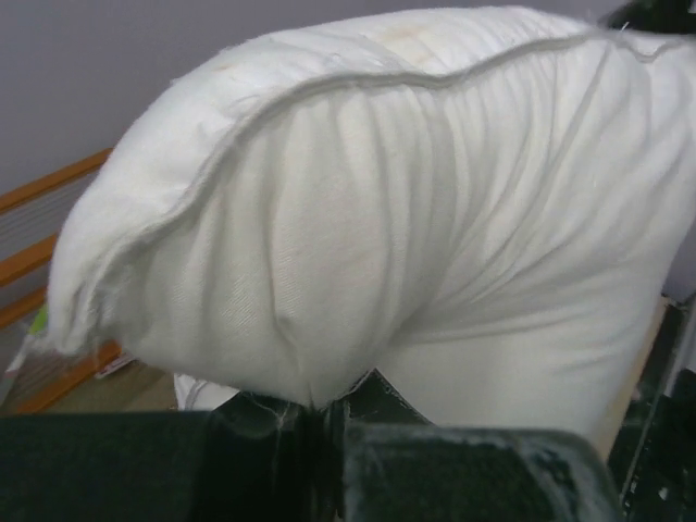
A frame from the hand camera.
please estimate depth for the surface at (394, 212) 0.094 m
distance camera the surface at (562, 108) 0.122 m
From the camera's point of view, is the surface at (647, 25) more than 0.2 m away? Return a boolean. True
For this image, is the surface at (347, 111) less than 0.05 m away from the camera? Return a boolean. False
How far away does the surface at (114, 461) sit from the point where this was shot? 0.031 m
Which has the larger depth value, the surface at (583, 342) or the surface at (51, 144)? The surface at (51, 144)
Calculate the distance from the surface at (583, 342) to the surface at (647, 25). 0.235 m
